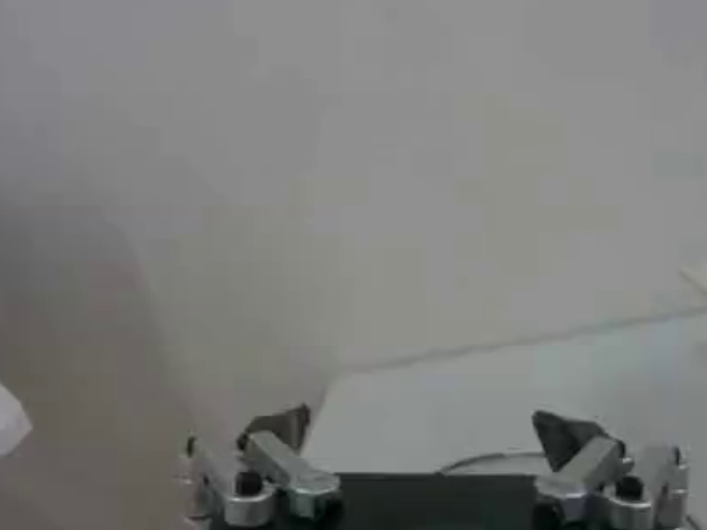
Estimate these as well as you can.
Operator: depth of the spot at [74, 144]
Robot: 75.4 cm.
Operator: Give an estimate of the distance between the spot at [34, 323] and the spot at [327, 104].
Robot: 54.6 cm.
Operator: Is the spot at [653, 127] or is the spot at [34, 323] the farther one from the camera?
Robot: The spot at [34, 323].
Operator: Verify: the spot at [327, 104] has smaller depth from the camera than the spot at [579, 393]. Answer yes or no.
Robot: No.
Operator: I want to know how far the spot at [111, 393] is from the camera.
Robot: 88.3 cm.
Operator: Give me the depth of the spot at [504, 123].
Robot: 62.8 cm.
